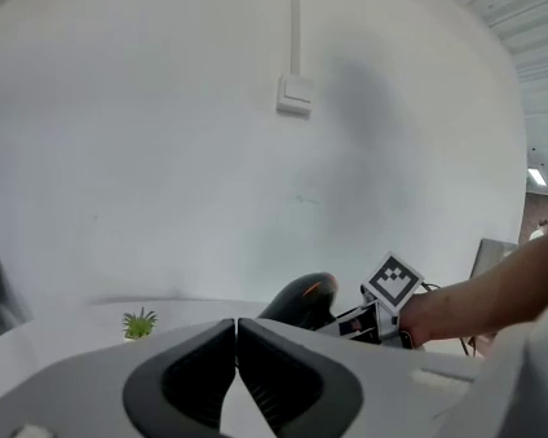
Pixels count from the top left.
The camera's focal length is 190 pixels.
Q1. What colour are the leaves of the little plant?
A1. The leaves are green.

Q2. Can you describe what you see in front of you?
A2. Your black gripper fingers reach over a pale surface towards a plain wall with a switch on it. A small potted plant sits to the left, and on the right a person's arm reaches in, with the hand at a device carrying a patterned marker. A dark, rounded object with an orange accent is next to that device.

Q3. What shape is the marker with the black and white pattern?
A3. The marker is square.

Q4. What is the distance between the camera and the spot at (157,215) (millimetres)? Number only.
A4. 453

